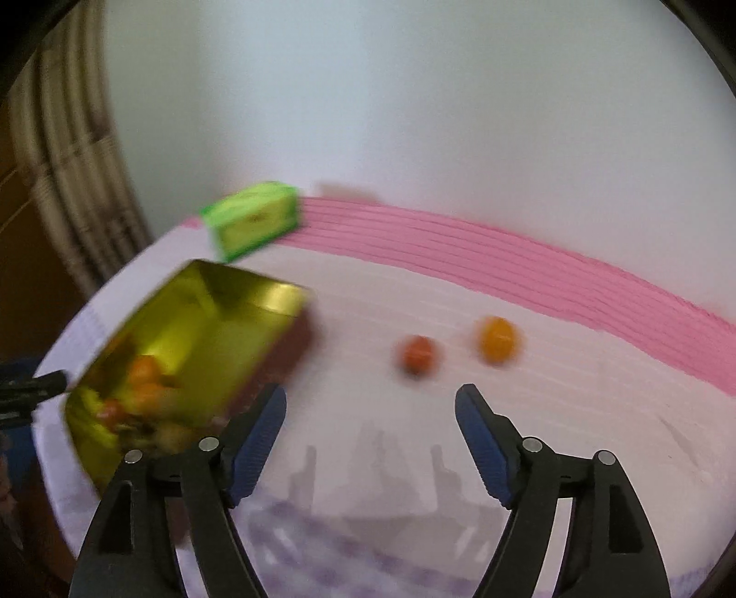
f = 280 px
Find the distance between the point at 383,296 and the camera. Don't use digits.
Answer:
twenty-eight centimetres
Find the distance between the tray @ 193,313 and the camera. Don't use digits.
Answer:
twenty-seven centimetres
Find the distance between the small red tomato @ 416,353 and the camera. Don't use digits.
Answer:
twenty centimetres
Find the distance between the small orange fruit @ 497,340 and the camera. Don't use digits.
Answer:
twenty centimetres
Find the distance between the point at 141,323 and the camera. Don't use digits.
Answer:
twenty-two centimetres
Find the distance between the point at 442,409 and the camera. Don't use digits.
Answer:
nineteen centimetres
Give me the direct distance from the small red tomato @ 416,353 to the small orange fruit @ 497,340. Don't use digits.
Answer:
seven centimetres
